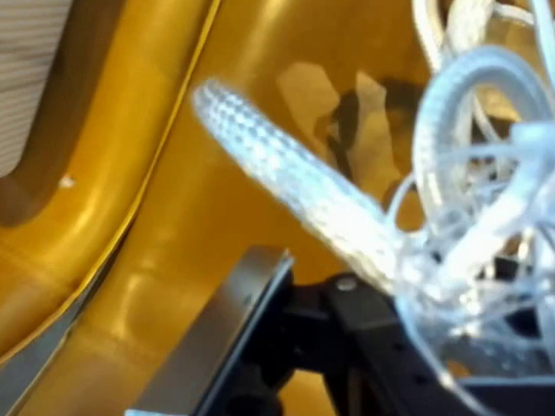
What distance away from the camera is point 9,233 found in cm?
38.1

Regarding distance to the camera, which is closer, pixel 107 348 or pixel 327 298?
pixel 327 298

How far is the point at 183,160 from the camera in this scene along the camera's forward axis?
0.35m

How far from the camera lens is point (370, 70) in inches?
11.83

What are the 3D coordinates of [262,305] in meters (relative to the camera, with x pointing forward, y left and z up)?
(0.116, 0.003, -0.020)

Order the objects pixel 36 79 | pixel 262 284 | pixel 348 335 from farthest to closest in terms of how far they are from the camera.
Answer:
pixel 36 79, pixel 262 284, pixel 348 335

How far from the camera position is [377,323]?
0.10 meters

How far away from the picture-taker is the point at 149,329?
37.5cm

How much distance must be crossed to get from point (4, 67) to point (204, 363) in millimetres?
269

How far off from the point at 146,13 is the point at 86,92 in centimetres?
6.4

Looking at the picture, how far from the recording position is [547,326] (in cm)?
12.0

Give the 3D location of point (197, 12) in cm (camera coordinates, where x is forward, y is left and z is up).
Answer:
(31.6, 4.3, 10.8)

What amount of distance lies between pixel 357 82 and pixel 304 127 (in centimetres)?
4.0

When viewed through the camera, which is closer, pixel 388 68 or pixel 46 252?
pixel 388 68

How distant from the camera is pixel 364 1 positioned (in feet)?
0.95

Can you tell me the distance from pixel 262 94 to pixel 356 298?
0.728 ft

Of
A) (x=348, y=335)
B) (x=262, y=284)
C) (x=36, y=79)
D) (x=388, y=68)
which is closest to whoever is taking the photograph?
(x=348, y=335)

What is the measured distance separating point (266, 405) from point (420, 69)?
0.773 ft

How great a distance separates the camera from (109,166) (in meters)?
0.36

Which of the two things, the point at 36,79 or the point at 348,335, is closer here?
the point at 348,335

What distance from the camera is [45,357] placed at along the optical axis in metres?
0.36

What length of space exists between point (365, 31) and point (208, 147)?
0.12m

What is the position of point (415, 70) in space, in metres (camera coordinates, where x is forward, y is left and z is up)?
(0.293, -0.074, 0.074)
